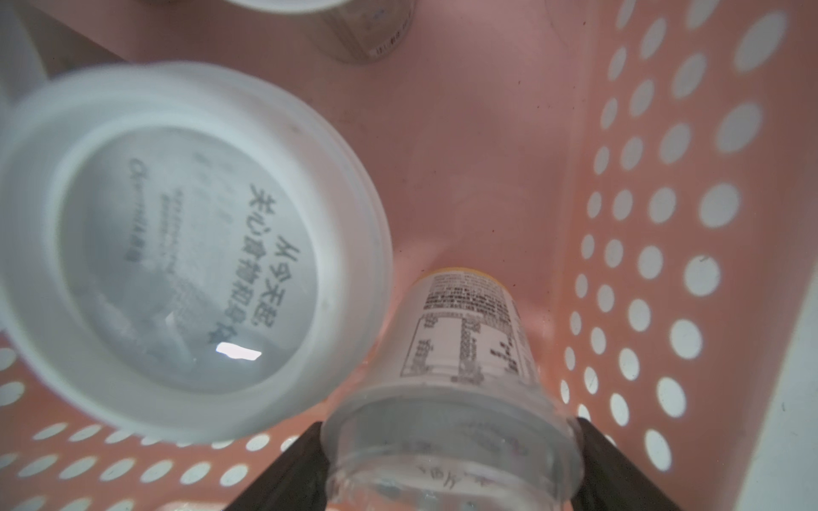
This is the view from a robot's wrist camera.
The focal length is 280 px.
### How much space is there between your fingertips and the seventh tub near (469, 337), in centimeters?
About 3.3 cm from the seventh tub near (469, 337).

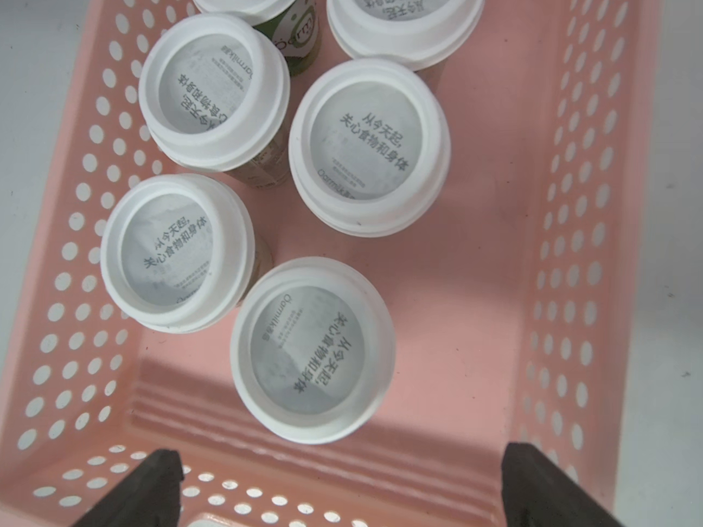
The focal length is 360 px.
### How much space is there between your fingertips and the pink basket near (587, 192), in centimeters?
About 16.0 cm from the pink basket near (587, 192).

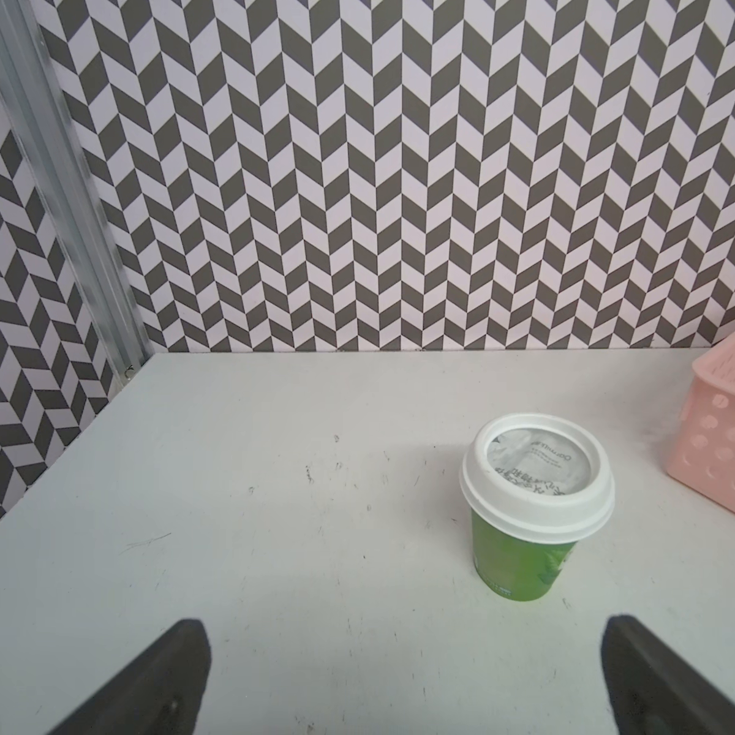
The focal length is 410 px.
### How much space is there between your fingertips and the green yogurt near (525, 528), in centimeters?
About 10.5 cm from the green yogurt near (525, 528).

